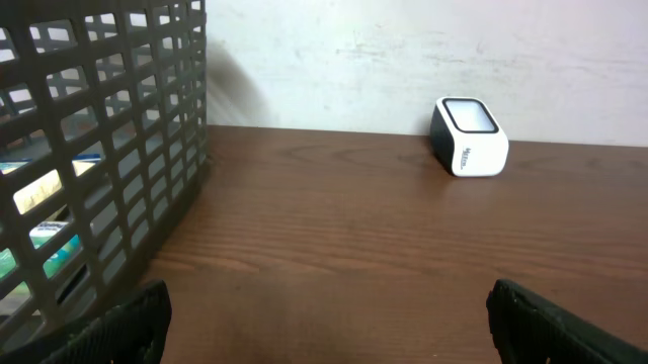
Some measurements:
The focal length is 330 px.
Q: If I wanted my jaws lined up with the scanner seen at (x=468, y=139), how far would I slide sideways?
A) left by 20.5 cm
B) right by 20.5 cm
A: B) right by 20.5 cm
Q: Going 20 cm along the direction the fingers point: short of the scanner seen at (x=468, y=139) still?
A) No
B) Yes
A: B) Yes
